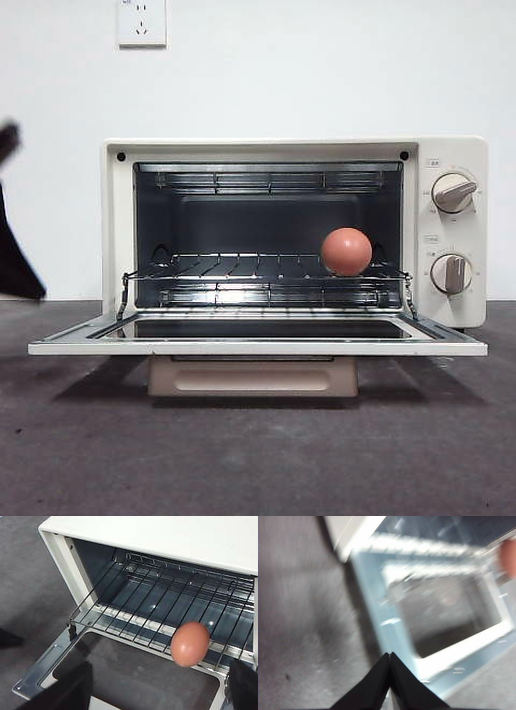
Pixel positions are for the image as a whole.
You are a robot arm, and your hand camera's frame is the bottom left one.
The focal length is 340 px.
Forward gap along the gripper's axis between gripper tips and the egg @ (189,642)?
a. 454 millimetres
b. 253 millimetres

b

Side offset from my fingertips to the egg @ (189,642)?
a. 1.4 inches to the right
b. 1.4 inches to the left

a

